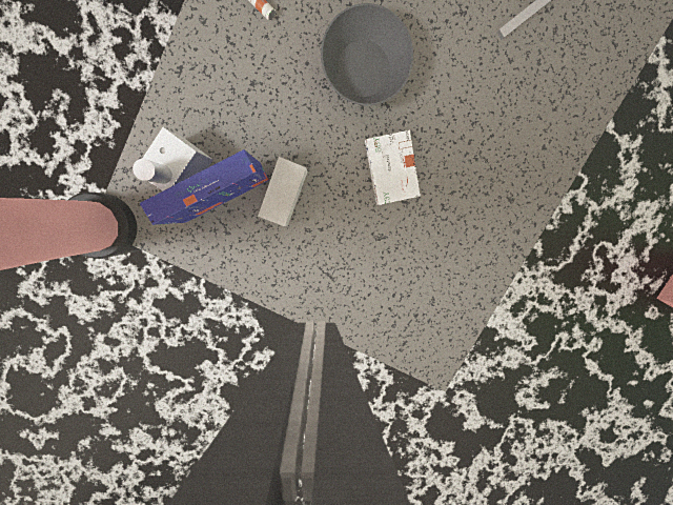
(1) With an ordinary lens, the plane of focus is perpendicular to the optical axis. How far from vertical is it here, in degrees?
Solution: 81 deg
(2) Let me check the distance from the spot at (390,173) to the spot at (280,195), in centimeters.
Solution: 15.7 cm
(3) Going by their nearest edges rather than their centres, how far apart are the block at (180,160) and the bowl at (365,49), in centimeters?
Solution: 18.2 cm
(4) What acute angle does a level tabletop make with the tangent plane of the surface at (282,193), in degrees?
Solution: 0 deg
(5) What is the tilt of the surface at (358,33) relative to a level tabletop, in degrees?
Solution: 49 deg
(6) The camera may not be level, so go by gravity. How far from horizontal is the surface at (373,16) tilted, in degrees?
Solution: 60 deg
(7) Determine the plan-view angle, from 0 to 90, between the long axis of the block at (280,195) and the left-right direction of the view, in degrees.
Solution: 69 deg
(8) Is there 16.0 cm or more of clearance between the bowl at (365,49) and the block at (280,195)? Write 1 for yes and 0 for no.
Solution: 0
